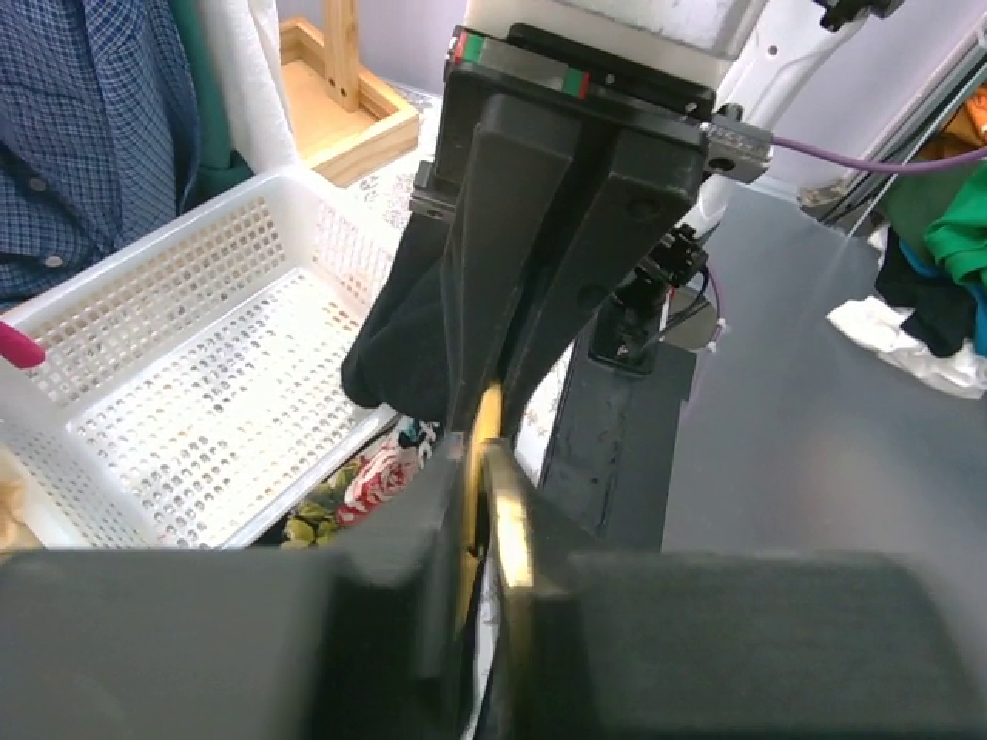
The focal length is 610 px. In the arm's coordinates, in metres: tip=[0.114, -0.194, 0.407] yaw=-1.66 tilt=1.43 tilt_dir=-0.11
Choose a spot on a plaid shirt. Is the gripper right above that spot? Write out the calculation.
Plaid shirt: at (97, 96)
Going straight down, the gripper lands at: (409, 652)
Offset right in the picture: about -0.251 m
Offset up in the picture: about 0.325 m
Picture right, in the arm's axes = (cos(yaw), sin(yaw)) = (cos(-1.66), sin(-1.66)) = (-0.089, -0.996)
Picture up, in the arm's axes = (-sin(yaw), cos(yaw)) = (0.996, -0.089)
Move = offset right * picture right + offset up * picture up = -0.251 * (-0.089, -0.996) + 0.325 * (0.996, -0.089) = (0.346, 0.221) m
Goal = tip + move = (0.114, -0.194) + (0.346, 0.221) = (0.460, 0.027) m
Length of the move = sqrt(0.346^2 + 0.221^2) = 0.411 m
Lined up (within 0.02 m)? 0.411 >= 0.02, so no
